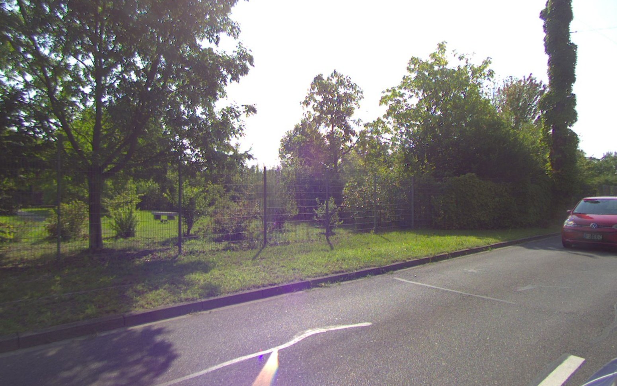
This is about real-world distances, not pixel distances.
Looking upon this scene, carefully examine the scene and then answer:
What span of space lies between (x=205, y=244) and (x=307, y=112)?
21.2 meters

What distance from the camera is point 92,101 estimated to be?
26.7ft

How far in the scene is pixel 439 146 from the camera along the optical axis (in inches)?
795

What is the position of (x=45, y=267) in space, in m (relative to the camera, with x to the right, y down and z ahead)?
(-5.07, 1.38, 7.22)

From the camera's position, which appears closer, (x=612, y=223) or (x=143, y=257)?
(x=143, y=257)

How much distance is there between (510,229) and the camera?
622 inches

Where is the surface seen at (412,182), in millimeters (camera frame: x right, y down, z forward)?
(4355, -447, 17201)

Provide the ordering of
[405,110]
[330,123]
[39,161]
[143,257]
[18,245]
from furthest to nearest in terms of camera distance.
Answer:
[330,123] > [405,110] > [18,245] > [143,257] > [39,161]

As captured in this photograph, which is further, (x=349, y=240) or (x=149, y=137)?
(x=349, y=240)

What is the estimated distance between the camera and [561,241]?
42.8ft

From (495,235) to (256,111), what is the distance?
8780 mm

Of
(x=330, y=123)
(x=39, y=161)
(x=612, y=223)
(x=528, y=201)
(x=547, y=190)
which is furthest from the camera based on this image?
(x=330, y=123)

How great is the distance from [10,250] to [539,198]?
63.3 ft

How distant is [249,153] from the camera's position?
103 feet

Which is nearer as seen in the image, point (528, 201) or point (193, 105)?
point (193, 105)

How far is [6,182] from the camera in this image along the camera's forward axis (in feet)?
27.3

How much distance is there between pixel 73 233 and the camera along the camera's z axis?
12.0m

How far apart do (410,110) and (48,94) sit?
639 inches

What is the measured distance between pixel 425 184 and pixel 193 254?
10737 mm

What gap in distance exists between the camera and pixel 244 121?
10778 mm

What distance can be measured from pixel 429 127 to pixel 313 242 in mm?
11563

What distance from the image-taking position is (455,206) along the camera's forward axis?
53.3ft

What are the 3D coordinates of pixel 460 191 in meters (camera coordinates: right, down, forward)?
(6.09, -0.06, 16.54)
